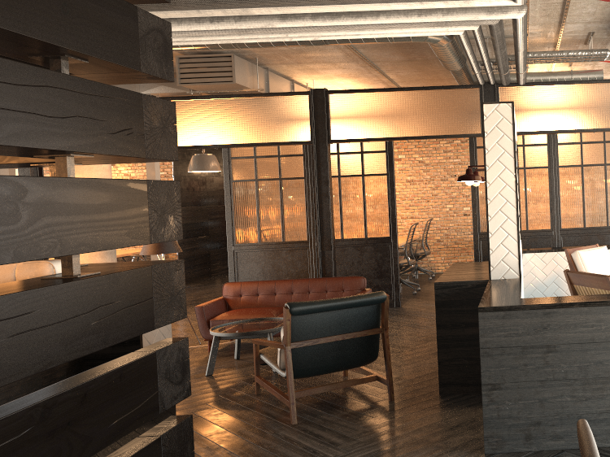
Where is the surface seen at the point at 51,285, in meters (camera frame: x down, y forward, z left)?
(0.20, 2.86, 0.84)

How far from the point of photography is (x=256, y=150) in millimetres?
9616

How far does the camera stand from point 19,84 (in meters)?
2.74

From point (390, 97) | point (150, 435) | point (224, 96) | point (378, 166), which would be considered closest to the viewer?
point (150, 435)

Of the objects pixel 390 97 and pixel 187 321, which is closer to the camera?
pixel 390 97

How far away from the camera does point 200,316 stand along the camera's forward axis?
7473 millimetres

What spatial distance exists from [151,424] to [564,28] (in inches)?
203

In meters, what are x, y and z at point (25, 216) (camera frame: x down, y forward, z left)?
(-0.05, 2.75, 0.88)

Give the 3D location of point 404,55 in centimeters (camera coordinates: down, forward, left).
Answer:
(-201, 792, -109)

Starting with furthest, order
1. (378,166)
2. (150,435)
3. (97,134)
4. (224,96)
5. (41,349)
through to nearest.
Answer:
1. (378,166)
2. (224,96)
3. (150,435)
4. (97,134)
5. (41,349)

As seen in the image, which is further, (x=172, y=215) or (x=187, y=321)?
(x=187, y=321)

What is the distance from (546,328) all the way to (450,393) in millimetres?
1527

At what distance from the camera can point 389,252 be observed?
360 inches

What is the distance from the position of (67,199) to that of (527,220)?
6.67 metres

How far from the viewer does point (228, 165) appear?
9.72m

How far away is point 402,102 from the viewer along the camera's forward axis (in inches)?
313

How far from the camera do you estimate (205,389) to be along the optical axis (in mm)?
6032

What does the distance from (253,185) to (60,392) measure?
6861mm

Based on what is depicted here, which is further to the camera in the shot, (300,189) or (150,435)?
(300,189)

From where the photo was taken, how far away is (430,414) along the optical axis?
4549mm

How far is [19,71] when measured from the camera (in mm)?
2742

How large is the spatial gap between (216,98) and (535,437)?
6.06 m

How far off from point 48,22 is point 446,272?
3423mm
